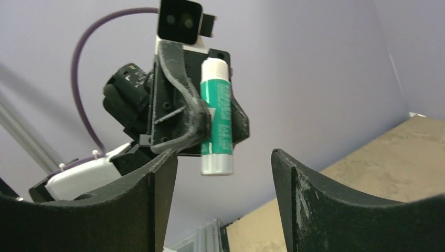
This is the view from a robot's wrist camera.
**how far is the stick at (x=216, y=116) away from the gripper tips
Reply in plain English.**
About 1.4 inches from the stick at (x=216, y=116).

